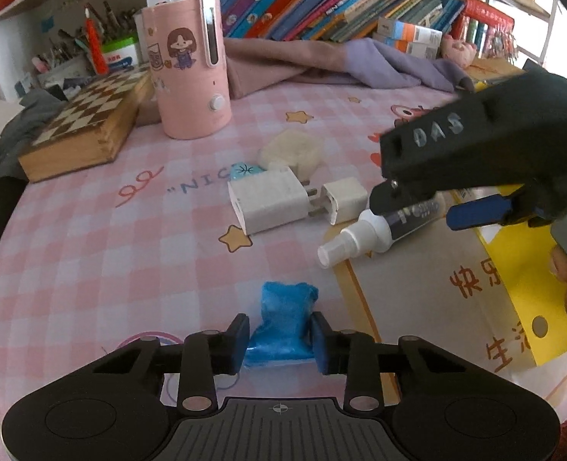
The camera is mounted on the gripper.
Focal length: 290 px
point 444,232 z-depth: 22.4cm
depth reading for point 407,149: 9.2cm
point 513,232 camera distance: 17.7cm
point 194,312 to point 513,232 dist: 25.2cm
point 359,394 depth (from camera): 6.1cm
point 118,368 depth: 7.2cm
